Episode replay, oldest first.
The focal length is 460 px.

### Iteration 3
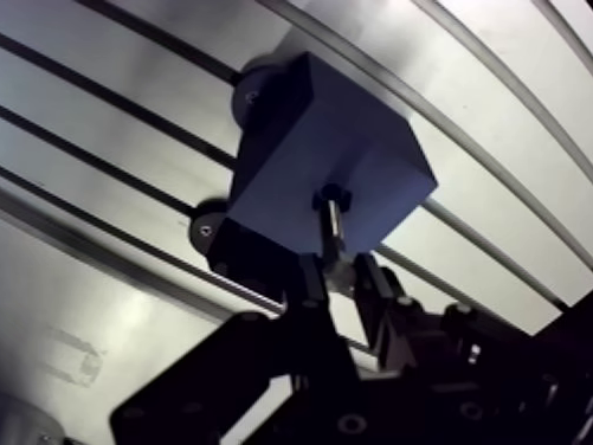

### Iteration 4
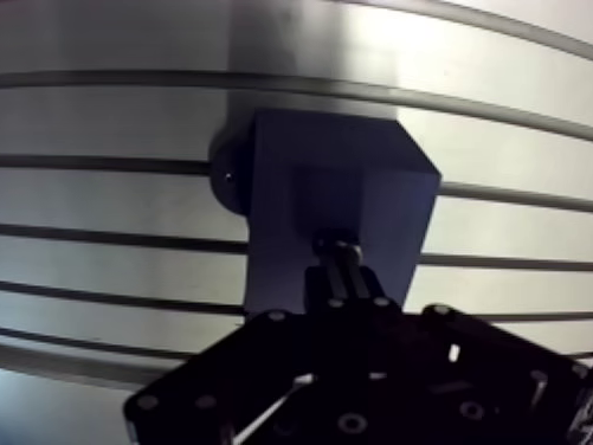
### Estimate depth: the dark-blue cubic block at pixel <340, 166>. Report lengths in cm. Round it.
17 cm or so.

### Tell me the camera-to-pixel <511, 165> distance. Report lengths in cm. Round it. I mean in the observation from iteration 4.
Somewhere near 25 cm.

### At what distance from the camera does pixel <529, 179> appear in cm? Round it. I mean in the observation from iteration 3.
I'd estimate 29 cm.

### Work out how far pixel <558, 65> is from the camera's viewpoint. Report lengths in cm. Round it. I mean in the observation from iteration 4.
The depth is 22 cm.

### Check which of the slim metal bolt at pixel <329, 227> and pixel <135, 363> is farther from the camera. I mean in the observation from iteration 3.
It would be pixel <135, 363>.

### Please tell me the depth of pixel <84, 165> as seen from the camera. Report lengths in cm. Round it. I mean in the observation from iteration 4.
I'd say 24 cm.

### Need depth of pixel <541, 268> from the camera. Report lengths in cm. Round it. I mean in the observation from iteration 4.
Looks like 30 cm.

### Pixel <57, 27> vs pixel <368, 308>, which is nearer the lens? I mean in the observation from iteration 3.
pixel <368, 308>

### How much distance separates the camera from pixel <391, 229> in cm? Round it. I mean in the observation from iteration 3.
Around 22 cm.

